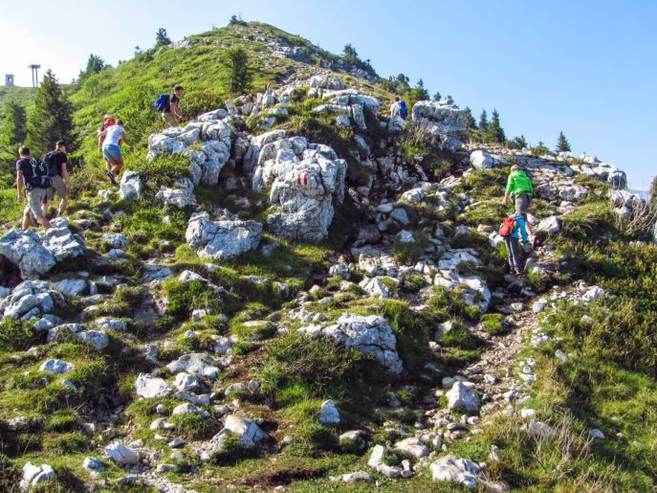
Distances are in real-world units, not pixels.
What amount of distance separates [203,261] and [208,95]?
49.9 ft

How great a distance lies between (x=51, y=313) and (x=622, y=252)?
16124mm

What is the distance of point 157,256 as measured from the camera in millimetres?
13539

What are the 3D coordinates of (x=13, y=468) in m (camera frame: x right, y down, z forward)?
(-4.25, 2.99, 5.93)

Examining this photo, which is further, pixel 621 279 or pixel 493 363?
pixel 621 279

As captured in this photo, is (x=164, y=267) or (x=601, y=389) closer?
(x=601, y=389)

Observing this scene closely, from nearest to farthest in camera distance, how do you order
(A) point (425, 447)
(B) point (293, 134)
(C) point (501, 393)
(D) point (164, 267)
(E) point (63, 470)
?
(E) point (63, 470), (A) point (425, 447), (C) point (501, 393), (D) point (164, 267), (B) point (293, 134)

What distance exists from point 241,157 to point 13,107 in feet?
161

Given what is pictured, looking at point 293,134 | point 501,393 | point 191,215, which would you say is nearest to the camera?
point 501,393

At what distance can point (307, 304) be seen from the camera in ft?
38.6

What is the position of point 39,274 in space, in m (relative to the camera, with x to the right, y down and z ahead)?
(-7.56, 0.72, 11.53)

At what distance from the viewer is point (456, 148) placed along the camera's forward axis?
2320cm

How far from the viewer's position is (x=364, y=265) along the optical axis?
1419 cm

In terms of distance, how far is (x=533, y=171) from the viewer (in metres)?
21.6

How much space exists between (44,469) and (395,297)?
8.74m

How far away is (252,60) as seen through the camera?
49.5 m

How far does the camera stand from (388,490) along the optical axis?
6.46 meters

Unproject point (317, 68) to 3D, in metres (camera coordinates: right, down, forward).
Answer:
(-1.21, -20.05, 50.61)

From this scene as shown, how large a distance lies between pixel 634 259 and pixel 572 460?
9.43 meters

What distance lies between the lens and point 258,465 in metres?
6.83

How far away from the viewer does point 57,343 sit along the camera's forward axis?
30.2 feet

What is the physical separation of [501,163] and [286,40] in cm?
6411

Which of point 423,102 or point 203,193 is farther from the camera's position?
point 423,102
